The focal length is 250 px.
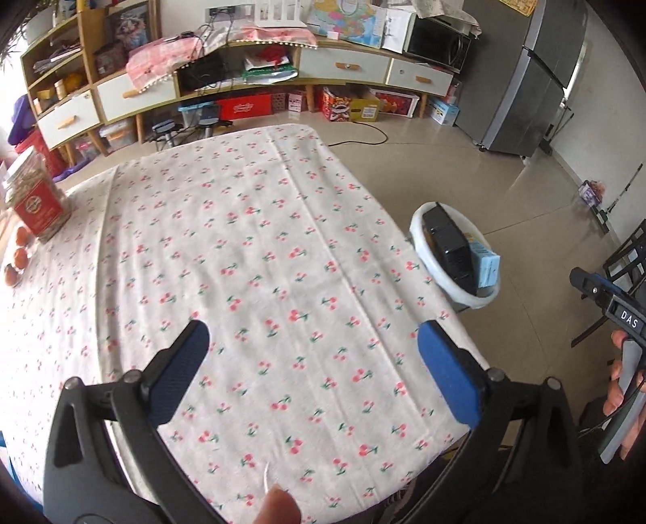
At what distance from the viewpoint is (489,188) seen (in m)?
0.987

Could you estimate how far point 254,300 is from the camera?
0.243 m

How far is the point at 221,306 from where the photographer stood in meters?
0.236

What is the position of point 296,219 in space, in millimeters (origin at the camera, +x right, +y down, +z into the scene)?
(-20, -42, 309)

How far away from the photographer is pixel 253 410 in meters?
0.183

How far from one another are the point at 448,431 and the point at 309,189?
346 millimetres

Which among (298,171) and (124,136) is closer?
(298,171)

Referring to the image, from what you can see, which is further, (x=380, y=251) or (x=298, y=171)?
(x=298, y=171)

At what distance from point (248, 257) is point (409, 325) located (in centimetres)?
19.2

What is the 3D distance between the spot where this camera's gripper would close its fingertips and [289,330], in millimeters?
110

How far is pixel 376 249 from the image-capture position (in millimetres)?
299

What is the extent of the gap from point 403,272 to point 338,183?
16.7 cm

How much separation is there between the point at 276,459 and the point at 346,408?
0.080 metres

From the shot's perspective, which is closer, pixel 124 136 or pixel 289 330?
pixel 289 330

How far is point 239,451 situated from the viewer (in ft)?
0.519

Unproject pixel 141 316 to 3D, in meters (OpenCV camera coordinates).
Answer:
(-0.185, 0.069, 0.216)

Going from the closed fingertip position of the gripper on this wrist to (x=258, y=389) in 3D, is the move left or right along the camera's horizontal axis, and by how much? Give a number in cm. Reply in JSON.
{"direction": "left", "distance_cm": 4.8}

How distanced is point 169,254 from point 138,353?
12.4 cm

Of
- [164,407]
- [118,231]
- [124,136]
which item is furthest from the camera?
[124,136]

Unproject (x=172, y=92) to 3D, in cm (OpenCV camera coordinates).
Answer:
(-59.4, -68.3, 76.3)

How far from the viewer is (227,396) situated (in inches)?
7.39

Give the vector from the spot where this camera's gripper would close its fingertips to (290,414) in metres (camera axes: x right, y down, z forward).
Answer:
(-0.019, 0.108, 0.054)

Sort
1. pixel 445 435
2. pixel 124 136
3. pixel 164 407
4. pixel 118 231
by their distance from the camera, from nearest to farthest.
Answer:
pixel 164 407
pixel 445 435
pixel 118 231
pixel 124 136

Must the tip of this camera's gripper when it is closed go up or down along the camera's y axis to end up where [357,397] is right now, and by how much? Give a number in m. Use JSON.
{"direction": "down", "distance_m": 0.098}

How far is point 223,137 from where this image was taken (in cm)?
40.0

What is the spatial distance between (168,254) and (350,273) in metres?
0.215

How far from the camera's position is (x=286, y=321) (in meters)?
0.235
